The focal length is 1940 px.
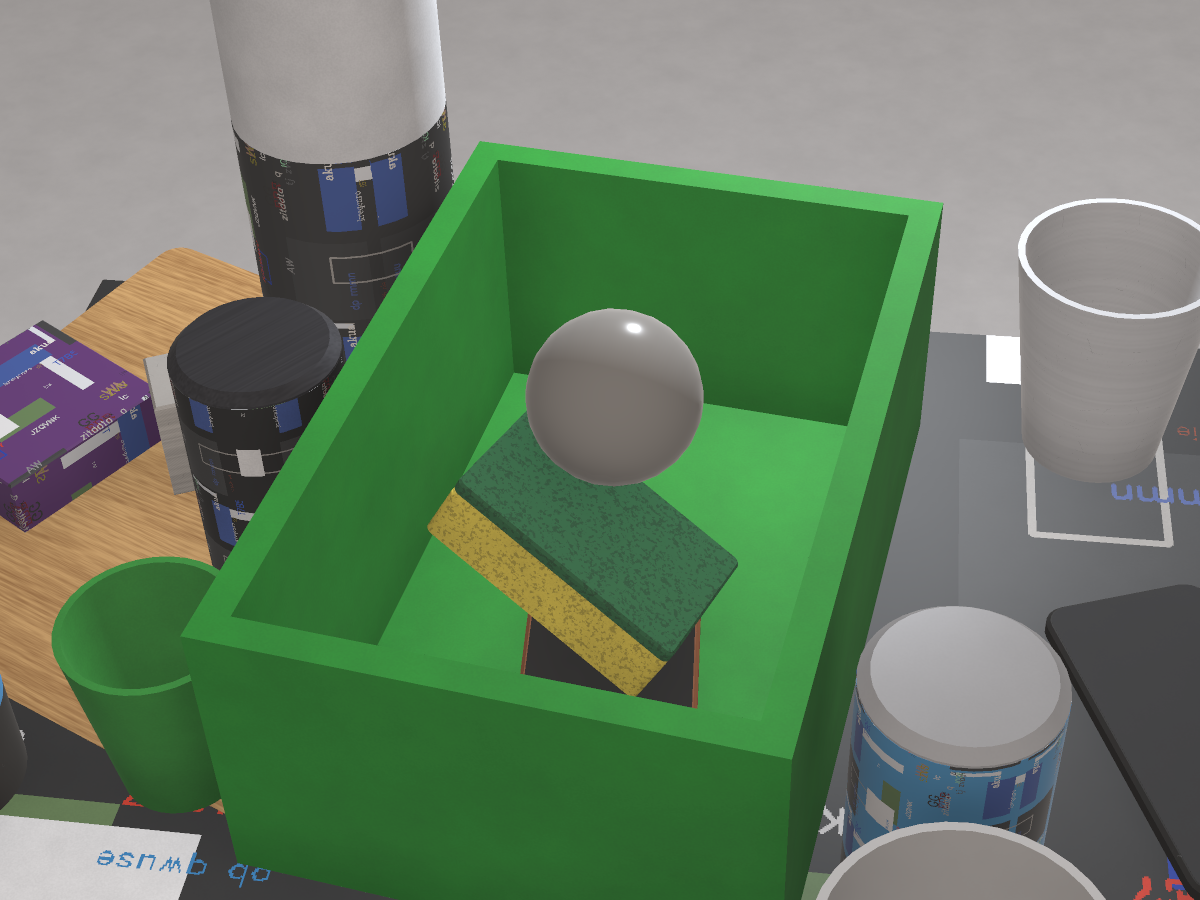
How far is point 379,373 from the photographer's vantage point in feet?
2.39

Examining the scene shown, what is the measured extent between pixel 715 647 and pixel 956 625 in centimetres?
17.2

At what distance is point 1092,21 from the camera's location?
9.053 ft

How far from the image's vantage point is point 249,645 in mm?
620

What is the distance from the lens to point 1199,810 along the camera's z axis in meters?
0.70

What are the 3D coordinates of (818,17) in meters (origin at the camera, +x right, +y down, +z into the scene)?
(0.314, -0.622, 2.791)

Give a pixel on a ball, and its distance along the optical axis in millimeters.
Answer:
[614,397], 697 millimeters

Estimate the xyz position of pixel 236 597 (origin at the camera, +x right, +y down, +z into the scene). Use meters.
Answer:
(-0.119, 0.048, 0.636)

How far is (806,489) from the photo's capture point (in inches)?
33.01

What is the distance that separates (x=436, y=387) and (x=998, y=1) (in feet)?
7.23

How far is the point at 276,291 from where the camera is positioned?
0.82 metres

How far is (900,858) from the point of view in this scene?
58.1cm

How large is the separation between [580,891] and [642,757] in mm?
81

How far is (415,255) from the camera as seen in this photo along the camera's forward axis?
0.78m

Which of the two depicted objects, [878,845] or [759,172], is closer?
[878,845]

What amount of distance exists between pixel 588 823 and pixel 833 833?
119 mm

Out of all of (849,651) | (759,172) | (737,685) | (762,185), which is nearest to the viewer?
(849,651)

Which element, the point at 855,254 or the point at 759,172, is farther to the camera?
the point at 759,172
